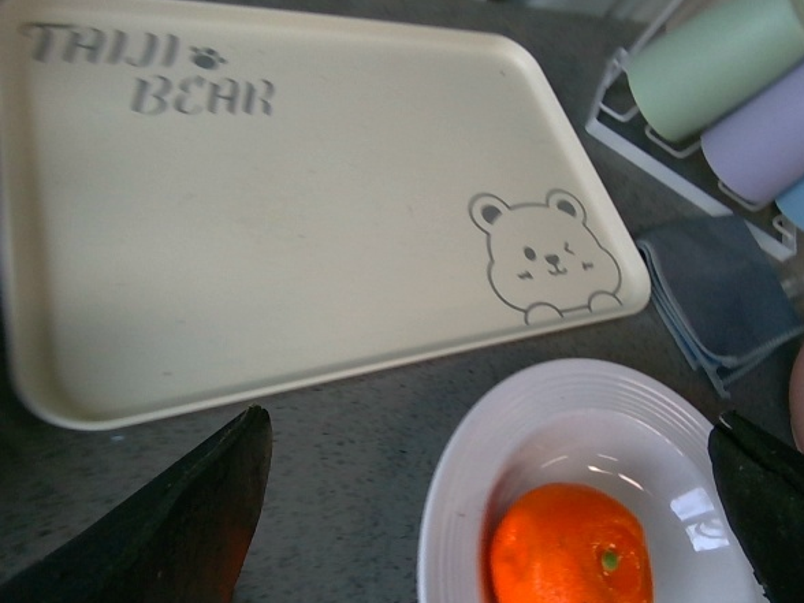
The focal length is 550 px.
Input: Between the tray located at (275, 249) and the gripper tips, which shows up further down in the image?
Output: the gripper tips
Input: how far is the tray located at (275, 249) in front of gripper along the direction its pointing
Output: 20.6 centimetres
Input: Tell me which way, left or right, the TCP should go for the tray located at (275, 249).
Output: left
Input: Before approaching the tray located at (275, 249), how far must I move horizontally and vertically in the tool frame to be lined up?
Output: 9.9 centimetres to the left, then 5.4 centimetres down
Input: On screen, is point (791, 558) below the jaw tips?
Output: yes
